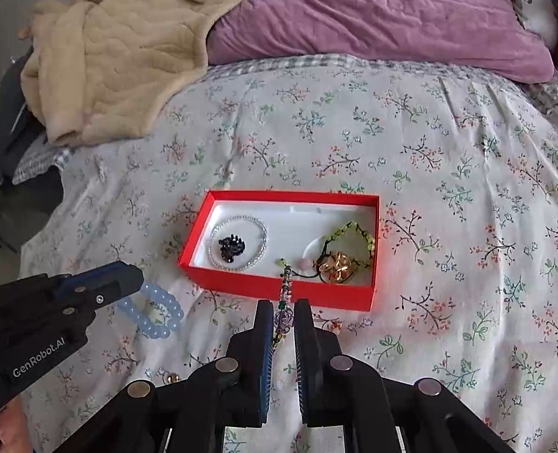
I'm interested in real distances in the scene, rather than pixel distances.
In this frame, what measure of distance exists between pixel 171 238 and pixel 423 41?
1.895 ft

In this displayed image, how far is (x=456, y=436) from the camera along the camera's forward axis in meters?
0.047

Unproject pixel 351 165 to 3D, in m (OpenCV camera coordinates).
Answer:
(0.092, -0.077, 0.350)

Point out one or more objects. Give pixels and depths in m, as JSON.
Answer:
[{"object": "floral bedspread", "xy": [457, 182], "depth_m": 0.296}]

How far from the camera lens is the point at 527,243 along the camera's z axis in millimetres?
227

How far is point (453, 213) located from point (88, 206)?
24.15 inches

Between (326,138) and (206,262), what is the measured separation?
22.7cm

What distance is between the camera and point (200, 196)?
1.234ft

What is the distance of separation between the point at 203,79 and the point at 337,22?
313 mm

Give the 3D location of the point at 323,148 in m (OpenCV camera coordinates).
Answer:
(0.058, -0.104, 0.371)

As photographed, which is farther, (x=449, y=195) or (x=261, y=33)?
(x=261, y=33)

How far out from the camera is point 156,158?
471 mm

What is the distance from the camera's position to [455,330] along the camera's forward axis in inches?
8.18

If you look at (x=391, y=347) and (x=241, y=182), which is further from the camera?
(x=241, y=182)

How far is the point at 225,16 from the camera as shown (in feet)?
1.767

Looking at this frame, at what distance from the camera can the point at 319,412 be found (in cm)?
6.5

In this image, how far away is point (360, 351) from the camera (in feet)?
0.731

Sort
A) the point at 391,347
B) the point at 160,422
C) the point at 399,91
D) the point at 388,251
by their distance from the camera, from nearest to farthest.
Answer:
the point at 160,422
the point at 391,347
the point at 388,251
the point at 399,91
